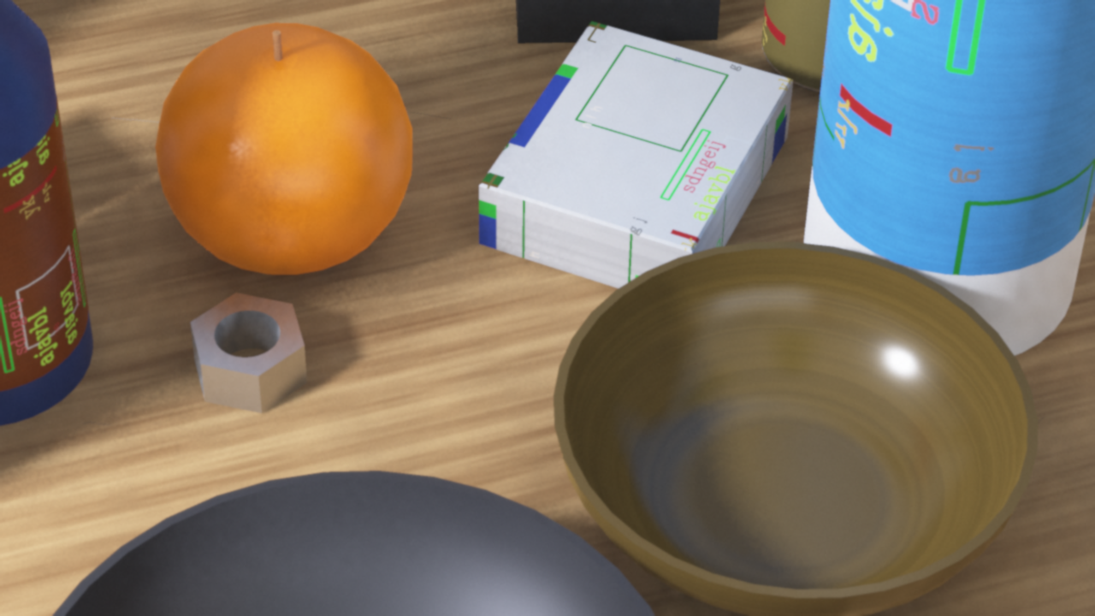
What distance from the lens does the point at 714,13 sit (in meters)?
0.956

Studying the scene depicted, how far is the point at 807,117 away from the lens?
936 millimetres

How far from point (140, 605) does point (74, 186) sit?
0.207m

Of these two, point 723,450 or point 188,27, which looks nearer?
point 723,450

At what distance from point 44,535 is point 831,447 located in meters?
0.237

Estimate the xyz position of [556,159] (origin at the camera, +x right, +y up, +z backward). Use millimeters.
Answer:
(3, 48, -878)

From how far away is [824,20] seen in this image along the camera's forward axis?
0.918m

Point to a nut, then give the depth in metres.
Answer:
(248, 332), 0.849 metres

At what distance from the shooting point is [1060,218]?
821 mm

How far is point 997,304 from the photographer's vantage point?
836mm

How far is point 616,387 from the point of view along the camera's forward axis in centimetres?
81.7

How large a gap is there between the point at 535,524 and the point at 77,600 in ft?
0.414

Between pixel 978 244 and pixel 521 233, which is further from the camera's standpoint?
pixel 521 233

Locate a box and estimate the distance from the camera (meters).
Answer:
(633, 157), 0.879 meters

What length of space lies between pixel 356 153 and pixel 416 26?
14.6cm

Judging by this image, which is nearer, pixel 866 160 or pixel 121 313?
pixel 866 160

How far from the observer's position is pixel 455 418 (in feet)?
2.738

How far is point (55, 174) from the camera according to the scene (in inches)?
30.97

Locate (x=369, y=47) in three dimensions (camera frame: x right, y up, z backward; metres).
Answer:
(-0.063, 0.092, -0.960)
